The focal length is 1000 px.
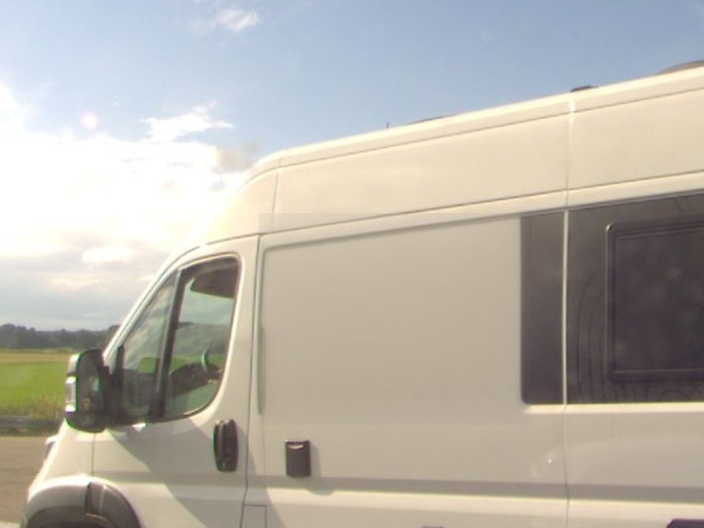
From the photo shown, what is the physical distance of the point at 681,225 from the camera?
127 inches

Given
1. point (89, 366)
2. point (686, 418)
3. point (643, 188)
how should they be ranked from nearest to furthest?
point (686, 418), point (643, 188), point (89, 366)

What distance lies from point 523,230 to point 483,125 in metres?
0.47

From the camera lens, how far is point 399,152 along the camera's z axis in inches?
159

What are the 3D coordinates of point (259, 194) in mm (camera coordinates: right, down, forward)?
(-391, -286, 4495)

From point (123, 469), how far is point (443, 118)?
2.14 m

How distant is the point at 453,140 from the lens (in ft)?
12.8

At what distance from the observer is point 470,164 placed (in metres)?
3.80

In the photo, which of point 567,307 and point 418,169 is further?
point 418,169

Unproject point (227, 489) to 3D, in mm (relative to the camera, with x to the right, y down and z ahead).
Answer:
(-531, 942, 4371)

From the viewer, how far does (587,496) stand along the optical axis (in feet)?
10.7

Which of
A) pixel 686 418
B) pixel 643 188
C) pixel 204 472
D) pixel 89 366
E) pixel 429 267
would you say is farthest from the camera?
pixel 89 366

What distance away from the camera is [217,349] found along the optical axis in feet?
15.0

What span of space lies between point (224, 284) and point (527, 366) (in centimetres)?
206

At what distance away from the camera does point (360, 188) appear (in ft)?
13.5

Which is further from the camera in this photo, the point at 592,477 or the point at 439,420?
the point at 439,420

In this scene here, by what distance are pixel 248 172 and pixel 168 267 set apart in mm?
614

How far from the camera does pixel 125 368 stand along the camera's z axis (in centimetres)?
504

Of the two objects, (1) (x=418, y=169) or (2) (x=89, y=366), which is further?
(2) (x=89, y=366)

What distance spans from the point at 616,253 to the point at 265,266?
5.42 ft

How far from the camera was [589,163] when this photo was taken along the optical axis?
347cm

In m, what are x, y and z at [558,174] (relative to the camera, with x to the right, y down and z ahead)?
(0.74, -0.31, 3.53)

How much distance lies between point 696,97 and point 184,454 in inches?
104
